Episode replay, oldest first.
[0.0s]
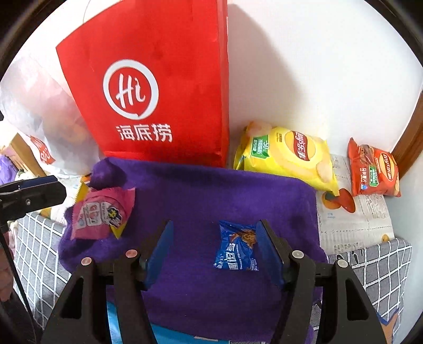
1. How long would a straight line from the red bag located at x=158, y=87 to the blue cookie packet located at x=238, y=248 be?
Approx. 20.2 cm.
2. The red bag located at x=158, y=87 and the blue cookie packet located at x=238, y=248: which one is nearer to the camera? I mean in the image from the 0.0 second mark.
The red bag.
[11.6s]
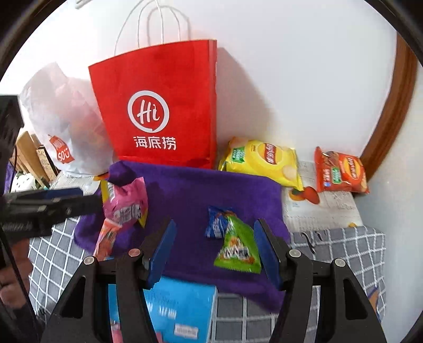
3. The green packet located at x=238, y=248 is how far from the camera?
Approx. 20.4 cm.
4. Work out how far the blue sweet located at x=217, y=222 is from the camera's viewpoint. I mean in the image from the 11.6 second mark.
Approx. 26.2 cm.
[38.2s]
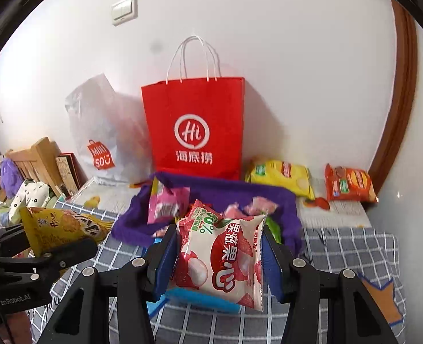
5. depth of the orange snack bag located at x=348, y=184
Approx. 39.6 cm.
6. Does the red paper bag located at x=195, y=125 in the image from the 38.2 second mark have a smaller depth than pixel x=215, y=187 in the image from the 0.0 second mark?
No.
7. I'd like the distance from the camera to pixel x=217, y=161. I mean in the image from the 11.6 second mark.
Approx. 37.4 cm.
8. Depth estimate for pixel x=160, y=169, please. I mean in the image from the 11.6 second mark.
Approx. 33.2 cm.
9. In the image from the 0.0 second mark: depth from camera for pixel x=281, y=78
Approx. 20.9 cm.
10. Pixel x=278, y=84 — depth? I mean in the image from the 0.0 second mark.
Approx. 21.8 cm.
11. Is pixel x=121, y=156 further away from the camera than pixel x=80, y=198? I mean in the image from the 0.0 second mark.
Yes.
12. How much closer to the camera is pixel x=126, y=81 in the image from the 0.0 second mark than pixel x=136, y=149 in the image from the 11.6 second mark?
17.2 cm.
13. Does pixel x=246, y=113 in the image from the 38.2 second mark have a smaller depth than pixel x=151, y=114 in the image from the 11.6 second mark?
No.
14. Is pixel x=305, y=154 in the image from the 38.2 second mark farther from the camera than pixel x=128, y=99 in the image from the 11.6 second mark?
Yes.
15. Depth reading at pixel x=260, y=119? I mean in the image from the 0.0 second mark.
Approx. 27.8 cm.
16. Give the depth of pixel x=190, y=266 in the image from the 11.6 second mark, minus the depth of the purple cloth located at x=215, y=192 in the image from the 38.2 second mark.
-21.9 cm.
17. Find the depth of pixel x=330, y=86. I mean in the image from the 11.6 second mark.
Approx. 25.0 cm.
